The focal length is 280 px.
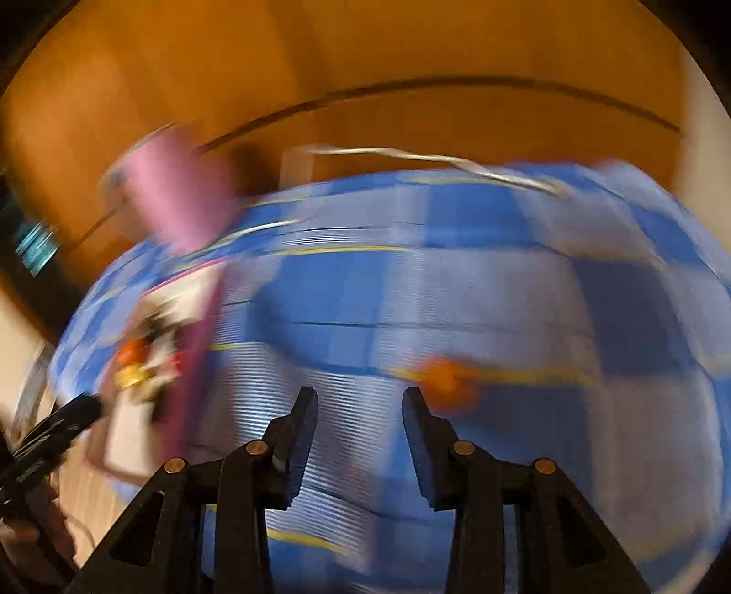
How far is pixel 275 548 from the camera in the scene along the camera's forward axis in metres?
0.14

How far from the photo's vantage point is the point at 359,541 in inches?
5.24

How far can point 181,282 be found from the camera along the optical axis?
14.18 inches

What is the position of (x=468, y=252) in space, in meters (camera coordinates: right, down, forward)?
(0.117, -0.071, 0.280)

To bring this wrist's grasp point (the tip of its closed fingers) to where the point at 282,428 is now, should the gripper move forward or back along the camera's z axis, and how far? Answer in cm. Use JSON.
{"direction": "back", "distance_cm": 4.2}

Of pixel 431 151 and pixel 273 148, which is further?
pixel 273 148

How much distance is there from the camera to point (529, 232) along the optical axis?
0.905 feet

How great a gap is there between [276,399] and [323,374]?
4.6 centimetres

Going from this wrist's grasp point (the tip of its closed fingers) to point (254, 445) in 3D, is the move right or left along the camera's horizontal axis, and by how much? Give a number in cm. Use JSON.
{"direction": "left", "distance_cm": 3.3}

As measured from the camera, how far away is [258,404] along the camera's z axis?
0.687ft

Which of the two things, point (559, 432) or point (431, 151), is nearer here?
point (559, 432)

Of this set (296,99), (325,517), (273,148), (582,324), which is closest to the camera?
(325,517)

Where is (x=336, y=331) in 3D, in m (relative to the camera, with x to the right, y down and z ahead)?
(-0.021, 0.012, 0.258)

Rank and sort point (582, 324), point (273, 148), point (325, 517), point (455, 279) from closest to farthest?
1. point (325, 517)
2. point (582, 324)
3. point (455, 279)
4. point (273, 148)

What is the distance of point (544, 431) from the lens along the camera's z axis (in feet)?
0.51

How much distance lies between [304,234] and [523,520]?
0.39 metres

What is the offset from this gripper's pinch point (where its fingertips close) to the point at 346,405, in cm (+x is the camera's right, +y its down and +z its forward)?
(-1.1, 3.0, 7.9)

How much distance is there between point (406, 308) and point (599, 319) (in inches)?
7.53

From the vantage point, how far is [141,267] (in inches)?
21.22

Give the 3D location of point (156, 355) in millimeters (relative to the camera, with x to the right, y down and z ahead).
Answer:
(-269, 48, 300)

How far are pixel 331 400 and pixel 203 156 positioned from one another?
1.453 ft

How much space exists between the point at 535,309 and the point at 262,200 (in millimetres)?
494

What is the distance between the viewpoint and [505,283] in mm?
243

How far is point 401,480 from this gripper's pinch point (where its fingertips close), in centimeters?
8.2

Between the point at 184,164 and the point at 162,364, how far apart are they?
1.001 ft

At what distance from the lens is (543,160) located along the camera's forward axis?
1.168ft

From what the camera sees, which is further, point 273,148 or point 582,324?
point 273,148
